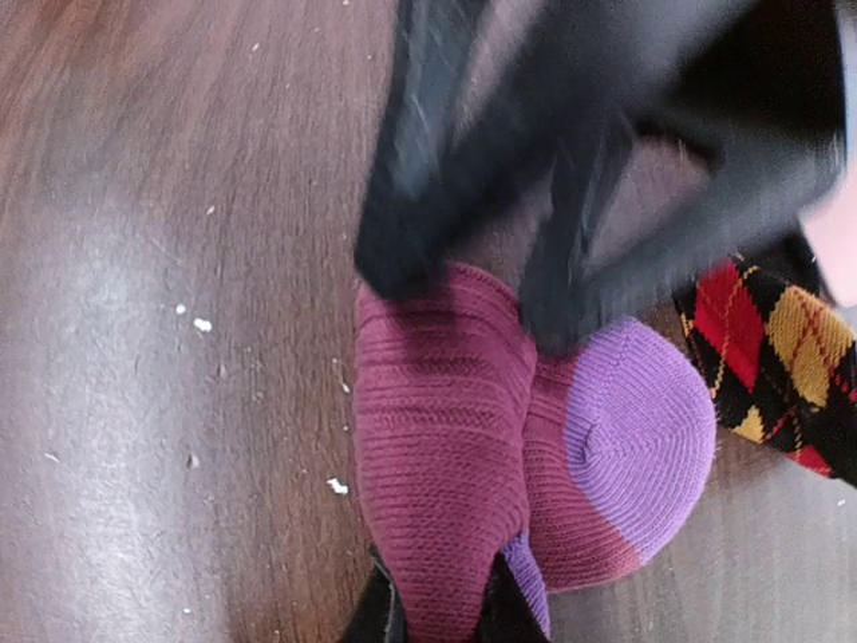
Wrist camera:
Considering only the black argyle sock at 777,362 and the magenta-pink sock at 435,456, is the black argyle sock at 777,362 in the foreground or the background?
the background

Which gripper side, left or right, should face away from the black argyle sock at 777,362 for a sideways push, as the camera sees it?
left

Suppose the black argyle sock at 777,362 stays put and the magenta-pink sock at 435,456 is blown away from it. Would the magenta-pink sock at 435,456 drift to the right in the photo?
no

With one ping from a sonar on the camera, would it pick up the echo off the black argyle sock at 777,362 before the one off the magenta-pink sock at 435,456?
no

